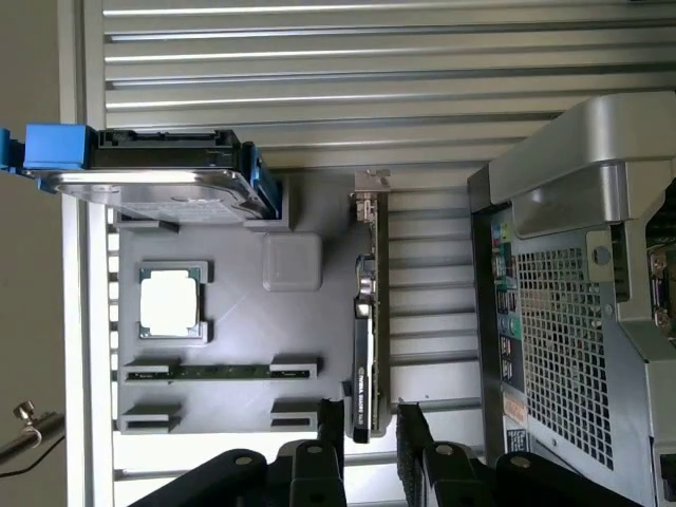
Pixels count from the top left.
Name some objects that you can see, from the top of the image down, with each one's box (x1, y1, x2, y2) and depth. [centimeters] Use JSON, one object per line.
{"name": "silver computer case", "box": [470, 92, 676, 506], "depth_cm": 20.6}
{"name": "hard drive", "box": [24, 125, 281, 224], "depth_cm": 19.8}
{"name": "gray plastic tray", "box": [118, 175, 370, 433], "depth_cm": 33.5}

